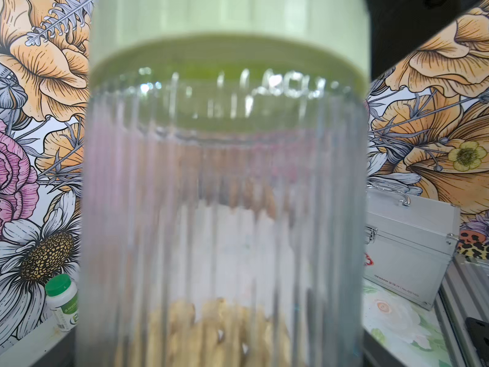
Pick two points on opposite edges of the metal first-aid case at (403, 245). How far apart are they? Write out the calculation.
Actual size ~ 20.9 cm
Opposite edges: (393, 290), (416, 196)
Size in the image = sqrt((416 - 393)**2 + (290 - 196)**2) = 97 px
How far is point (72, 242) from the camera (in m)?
0.491
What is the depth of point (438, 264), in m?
0.391
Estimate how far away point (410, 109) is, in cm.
50.2
